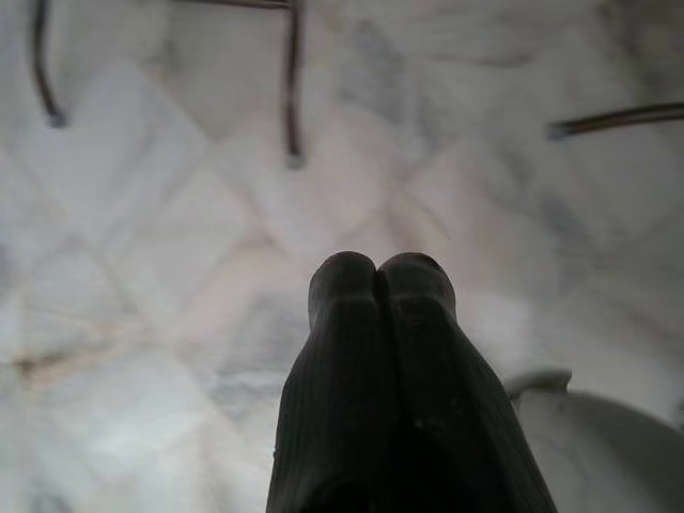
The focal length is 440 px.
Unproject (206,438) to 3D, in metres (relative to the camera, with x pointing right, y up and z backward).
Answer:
(-0.213, -0.283, -0.686)

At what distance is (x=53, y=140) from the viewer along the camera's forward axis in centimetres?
81.4

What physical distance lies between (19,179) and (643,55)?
1137mm

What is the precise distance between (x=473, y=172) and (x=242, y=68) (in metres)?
0.440

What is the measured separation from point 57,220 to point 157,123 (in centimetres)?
25.2

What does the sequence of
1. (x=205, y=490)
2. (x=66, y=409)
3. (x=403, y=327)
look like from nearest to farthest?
(x=403, y=327)
(x=205, y=490)
(x=66, y=409)

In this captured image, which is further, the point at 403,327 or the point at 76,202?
the point at 76,202

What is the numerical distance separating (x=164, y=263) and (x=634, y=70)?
87.2 centimetres

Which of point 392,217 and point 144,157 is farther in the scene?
point 144,157

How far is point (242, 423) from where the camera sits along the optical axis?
0.675m

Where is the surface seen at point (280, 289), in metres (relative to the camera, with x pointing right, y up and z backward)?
(-0.099, -0.051, -0.687)

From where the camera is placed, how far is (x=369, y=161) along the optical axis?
718 mm

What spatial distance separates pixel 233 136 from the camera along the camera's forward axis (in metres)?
0.761

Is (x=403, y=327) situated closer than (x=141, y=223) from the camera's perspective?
Yes

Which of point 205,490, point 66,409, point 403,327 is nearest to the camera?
point 403,327

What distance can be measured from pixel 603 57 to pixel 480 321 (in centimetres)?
52.6

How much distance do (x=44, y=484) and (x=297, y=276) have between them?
0.556 m

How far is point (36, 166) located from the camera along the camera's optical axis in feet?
2.669

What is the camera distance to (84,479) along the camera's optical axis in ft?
2.389

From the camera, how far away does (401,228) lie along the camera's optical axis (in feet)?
2.218

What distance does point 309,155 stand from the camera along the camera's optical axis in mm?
731

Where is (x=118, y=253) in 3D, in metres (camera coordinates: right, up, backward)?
(-0.391, 0.005, -0.764)

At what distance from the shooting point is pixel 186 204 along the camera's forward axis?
755mm
